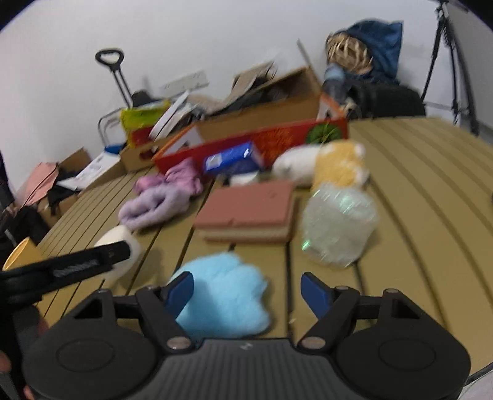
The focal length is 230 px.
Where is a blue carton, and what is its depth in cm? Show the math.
Position in the image: (242, 158)
Edge pixels: (228, 148), (235, 174)
Span in pixels = √((235 - 228)² + (174 - 148)²) = 27 px
Actual span ≈ 3.8 cm
Distance = focal length × actual span / span in pixels = 230 × 3.8 / 27 = 32.4 cm
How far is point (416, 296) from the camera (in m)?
0.136
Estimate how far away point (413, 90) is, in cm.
52.6
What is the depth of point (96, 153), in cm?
124.6
